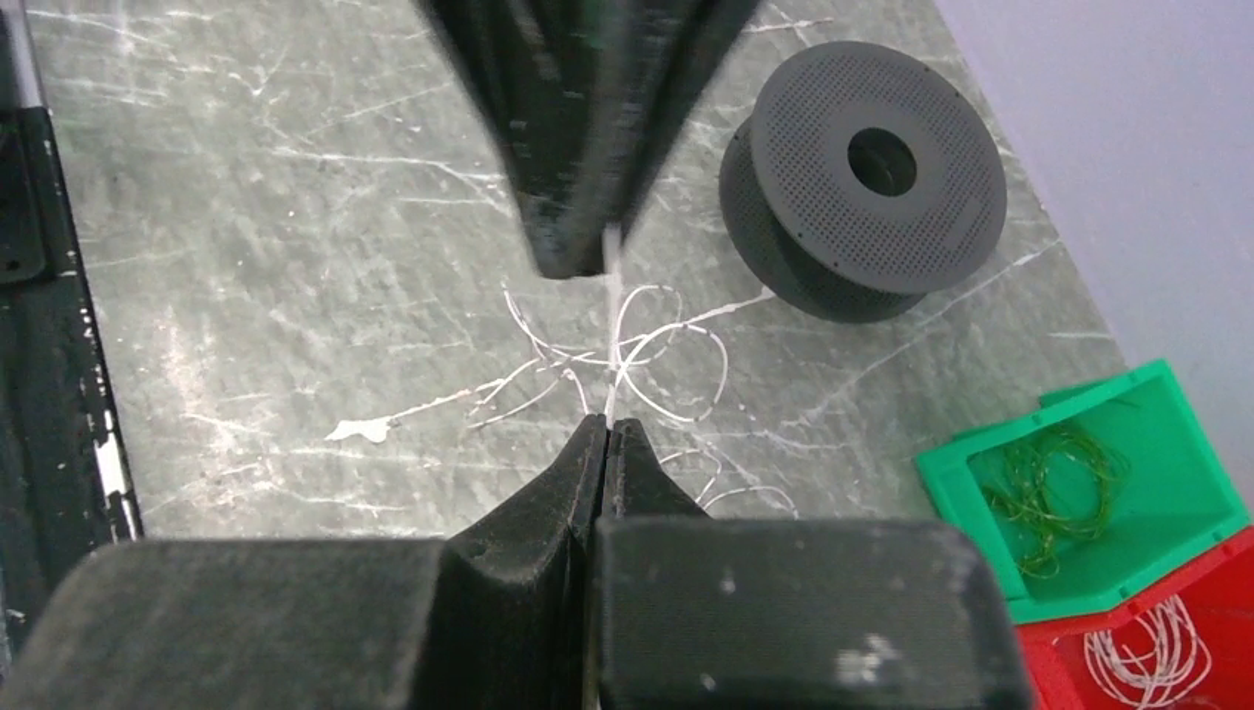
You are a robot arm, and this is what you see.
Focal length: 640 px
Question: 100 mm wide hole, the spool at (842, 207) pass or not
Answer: No

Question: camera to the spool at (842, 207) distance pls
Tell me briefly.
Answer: Close to 431 mm.

